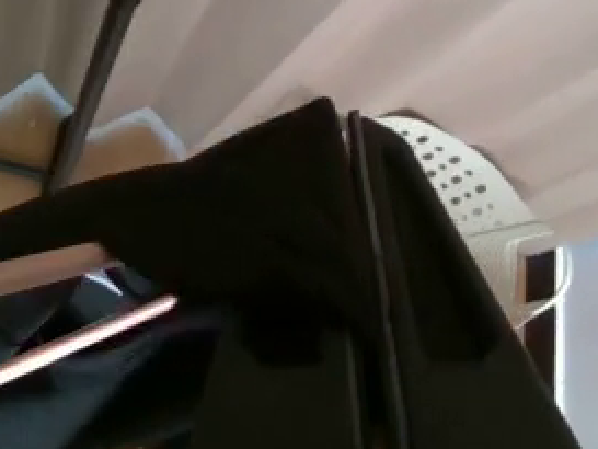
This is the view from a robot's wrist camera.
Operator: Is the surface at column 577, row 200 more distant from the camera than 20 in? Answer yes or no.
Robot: Yes
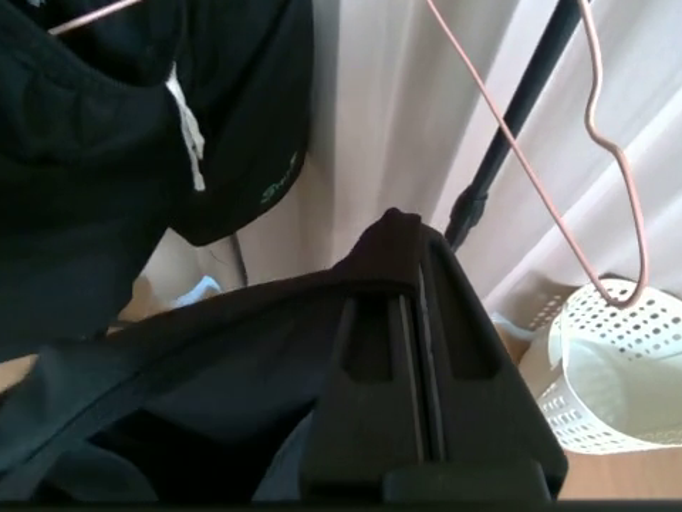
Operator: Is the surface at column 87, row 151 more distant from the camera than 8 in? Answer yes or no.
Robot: Yes
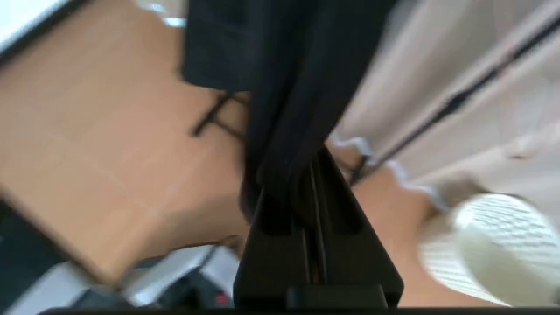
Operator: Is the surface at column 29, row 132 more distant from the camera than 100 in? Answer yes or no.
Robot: No
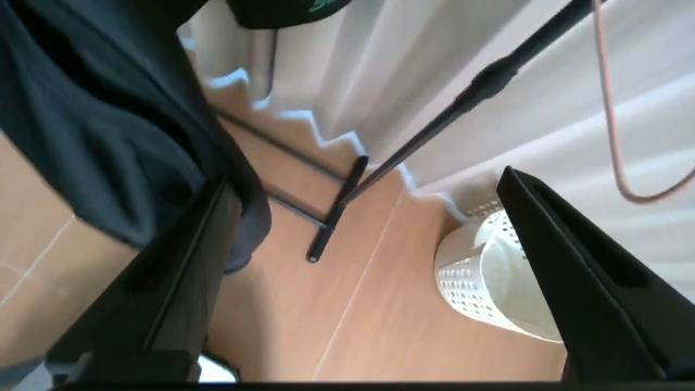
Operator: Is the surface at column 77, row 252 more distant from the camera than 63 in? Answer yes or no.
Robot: No
